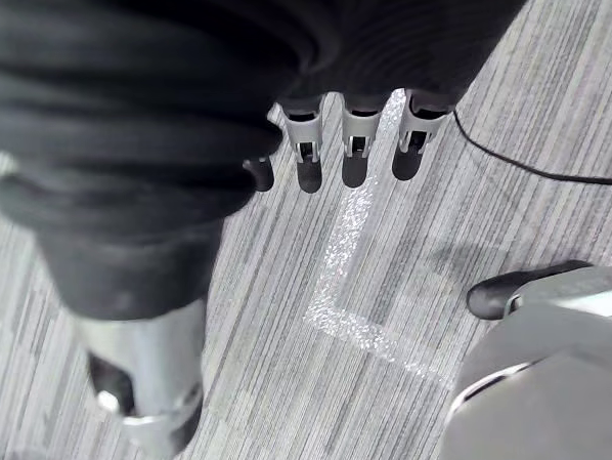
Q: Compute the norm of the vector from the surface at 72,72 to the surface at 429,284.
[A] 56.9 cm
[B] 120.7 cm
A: A
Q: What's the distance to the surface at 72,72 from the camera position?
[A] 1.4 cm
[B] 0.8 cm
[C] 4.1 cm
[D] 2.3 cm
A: C
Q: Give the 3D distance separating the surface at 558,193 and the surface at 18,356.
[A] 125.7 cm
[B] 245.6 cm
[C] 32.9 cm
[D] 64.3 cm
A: A
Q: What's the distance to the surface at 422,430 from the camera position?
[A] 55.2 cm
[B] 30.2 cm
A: A
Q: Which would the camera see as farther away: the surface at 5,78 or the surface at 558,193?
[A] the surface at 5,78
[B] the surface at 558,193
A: B
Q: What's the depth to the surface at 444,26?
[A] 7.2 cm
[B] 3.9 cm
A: A
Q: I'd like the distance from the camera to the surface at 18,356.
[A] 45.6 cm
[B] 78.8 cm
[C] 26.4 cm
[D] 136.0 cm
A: B
